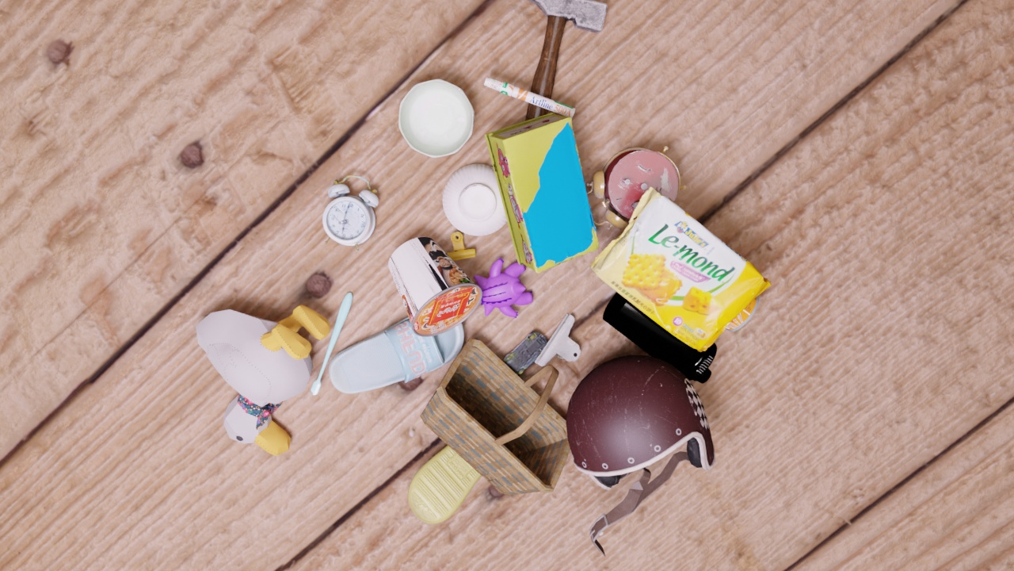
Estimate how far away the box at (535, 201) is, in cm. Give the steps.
Opposite edges: (526, 120), (563, 262)
Actual size across the view ≈ 22.8 cm
Size in pixels = √((563 − 526)² + (262 − 120)²) = 147 px
Focal length ≈ 730 px
Distance = focal length × actual size / size in pixels = 730 × 22.8 / 147 = 113.2 cm
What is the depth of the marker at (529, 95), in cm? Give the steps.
Opposite edges: (484, 80), (574, 114)
Actual size across the view ≈ 14.9 cm
Size in pixels = √((574 − 484)² + (114 − 80)²) = 96 px
Distance = focal length × actual size / size in pixels = 730 × 14.9 / 96 = 113.3 cm
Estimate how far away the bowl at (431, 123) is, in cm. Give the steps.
Opposite edges: (437, 78), (436, 157)
Actual size across the view ≈ 12.4 cm
Size in pixels = √((437 − 436)² + (157 − 78)²) = 79 px
Distance = focal length × actual size / size in pixels = 730 × 12.4 / 79 = 114.6 cm
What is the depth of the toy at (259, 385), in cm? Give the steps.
Opposite edges: (270, 320), (270, 454)
Actual size across the view ≈ 21.8 cm
Size in pixels = 454 − 320 = 134 px
Distance = focal length × actual size / size in pixels = 730 × 21.8 / 134 = 118.8 cm
